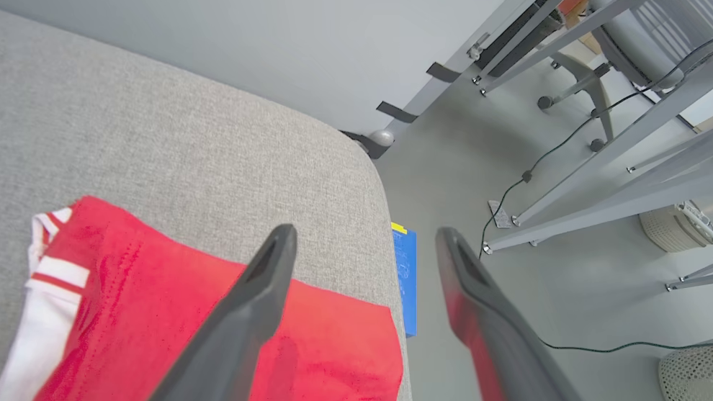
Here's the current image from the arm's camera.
Operator: how far away is point [234, 332] from the camera in this shot
Give it in cm. Format: JSON
Robot: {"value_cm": 7.3}
Operator: how far away is point [260, 214] from the camera in this shot
Give it in cm. Format: JSON
Robot: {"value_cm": 27.5}
Operator: how far away is point [506, 394] from the camera in this shot
Give it in cm. Format: JSON
Robot: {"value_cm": 6.1}
Operator: how far away is point [137, 291] from the camera in this shot
Give it in cm. Format: JSON
Robot: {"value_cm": 17.1}
Operator: how far away is point [69, 130] from the camera in this shot
Give it in cm. Format: JSON
Robot: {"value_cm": 22.2}
